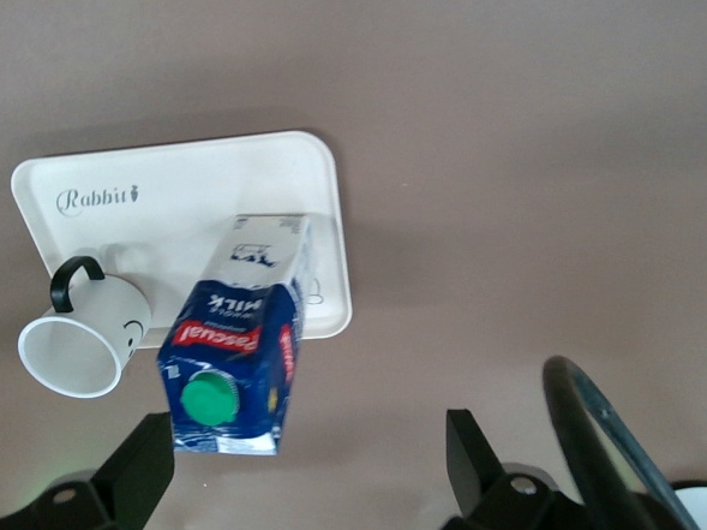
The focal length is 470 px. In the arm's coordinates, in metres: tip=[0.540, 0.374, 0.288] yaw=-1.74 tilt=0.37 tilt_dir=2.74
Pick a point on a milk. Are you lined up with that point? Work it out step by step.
Milk: at (237, 347)
Spot straight below the gripper: (352, 167)
Error right in the picture ≈ -0.063 m
Error up in the picture ≈ -0.064 m
Picture right, in the arm's axes = (cos(yaw), sin(yaw)) = (cos(-1.74), sin(-1.74)) = (-0.168, -0.986)
Picture up, in the arm's axes = (-sin(yaw), cos(yaw)) = (0.986, -0.168)
Move = error right · picture right + error up · picture up = -0.063 · (-0.168, -0.986) + (-0.064) · (0.986, -0.168) = (-0.053, 0.073) m
New position = tip + move = (0.540, 0.374) + (-0.053, 0.073) = (0.487, 0.447) m
Length of the move = √((-0.053)² + 0.073²) = 0.090 m
Lined up (within 0.02 m)? 0.090 ≥ 0.02, so no
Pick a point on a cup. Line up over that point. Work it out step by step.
Cup: at (79, 347)
Spot straight below the gripper: (352, 167)
Error right in the picture ≈ -0.278 m
Error up in the picture ≈ -0.180 m
Picture right, in the arm's axes = (cos(yaw), sin(yaw)) = (cos(-1.74), sin(-1.74)) = (-0.168, -0.986)
Picture up, in the arm's axes = (-sin(yaw), cos(yaw)) = (0.986, -0.168)
Move = error right · picture right + error up · picture up = -0.278 · (-0.168, -0.986) + (-0.180) · (0.986, -0.168) = (-0.131, 0.304) m
New position = tip + move = (0.540, 0.374) + (-0.131, 0.304) = (0.409, 0.678) m
Length of the move = √((-0.131)² + 0.304²) = 0.331 m
Lined up before moving (within 0.02 m)? 0.331 ≥ 0.02, so no
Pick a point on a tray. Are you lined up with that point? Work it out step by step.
Tray: at (193, 185)
Spot straight below the gripper: (352, 167)
Error right in the picture ≈ -0.149 m
Error up in the picture ≈ -0.018 m
Picture right, in the arm's axes = (cos(yaw), sin(yaw)) = (cos(-1.74), sin(-1.74)) = (-0.168, -0.986)
Picture up, in the arm's axes = (-sin(yaw), cos(yaw)) = (0.986, -0.168)
Move = error right · picture right + error up · picture up = -0.149 · (-0.168, -0.986) + (-0.018) · (0.986, -0.168) = (0.007, 0.150) m
New position = tip + move = (0.540, 0.374) + (0.007, 0.150) = (0.547, 0.524) m
Length of the move = √(0.007² + 0.150²) = 0.150 m
Lined up (within 0.02 m)? 0.150 ≥ 0.02, so no
